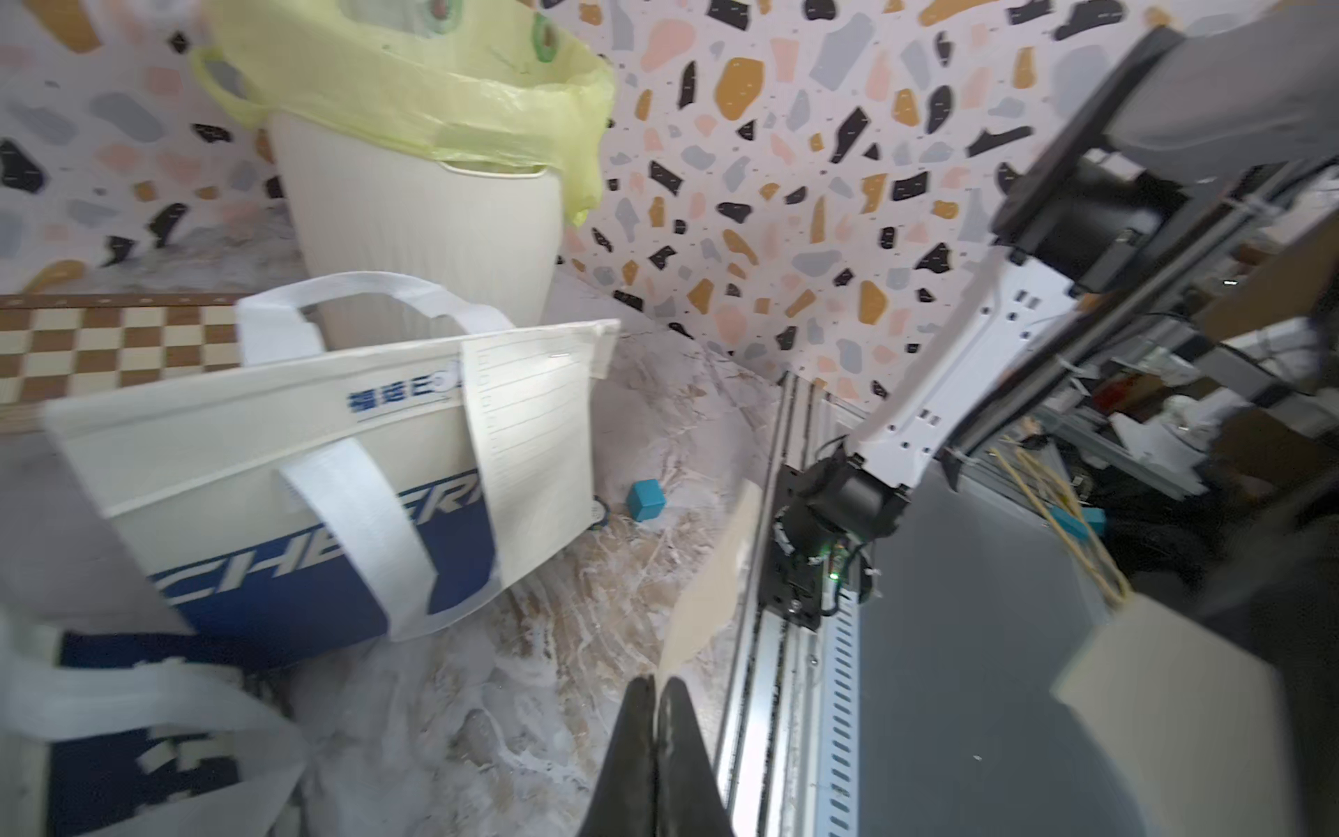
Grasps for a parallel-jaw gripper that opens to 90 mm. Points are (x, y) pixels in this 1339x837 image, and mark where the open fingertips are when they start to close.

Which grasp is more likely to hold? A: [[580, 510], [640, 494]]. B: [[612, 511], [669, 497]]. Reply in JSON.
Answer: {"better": "B", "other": "finger_hits_object"}

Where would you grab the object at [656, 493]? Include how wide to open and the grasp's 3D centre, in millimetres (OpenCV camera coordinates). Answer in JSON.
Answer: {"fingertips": [[612, 509], [672, 502]], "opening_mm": 72, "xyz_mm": [-19, 71, 505]}

